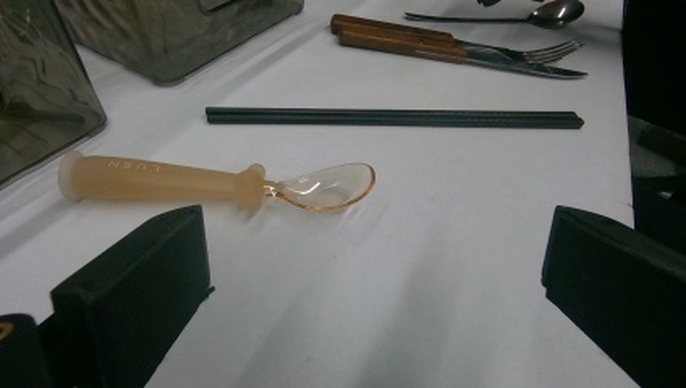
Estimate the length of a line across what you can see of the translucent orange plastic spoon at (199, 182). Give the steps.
Real size ≈ 13.0 cm
Edge pixels: (58, 176), (370, 190)
Size in the image = sqrt((370 - 58)^2 + (190 - 176)^2) = 312 px
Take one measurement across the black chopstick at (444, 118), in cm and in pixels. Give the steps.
Real size ≈ 23.4 cm
Edge pixels: (206, 115), (581, 120)
Size in the image = sqrt((581 - 206)^2 + (120 - 115)^2) = 375 px
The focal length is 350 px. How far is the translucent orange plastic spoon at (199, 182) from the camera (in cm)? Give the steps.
Depth = focal length * real size / size in the image = 350 * 13.0 / 312 = 14.6 cm
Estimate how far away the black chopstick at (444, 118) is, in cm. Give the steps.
Depth = focal length * real size / size in the image = 350 * 23.4 / 375 = 21.8 cm
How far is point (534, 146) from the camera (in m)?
0.213
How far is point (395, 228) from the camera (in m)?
0.159
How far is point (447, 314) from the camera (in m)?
0.136
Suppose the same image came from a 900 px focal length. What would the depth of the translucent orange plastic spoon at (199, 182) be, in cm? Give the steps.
Depth = focal length * real size / size in the image = 900 * 13.0 / 312 = 37.5 cm
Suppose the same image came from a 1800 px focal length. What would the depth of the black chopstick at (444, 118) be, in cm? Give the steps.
Depth = focal length * real size / size in the image = 1800 * 23.4 / 375 = 112.3 cm
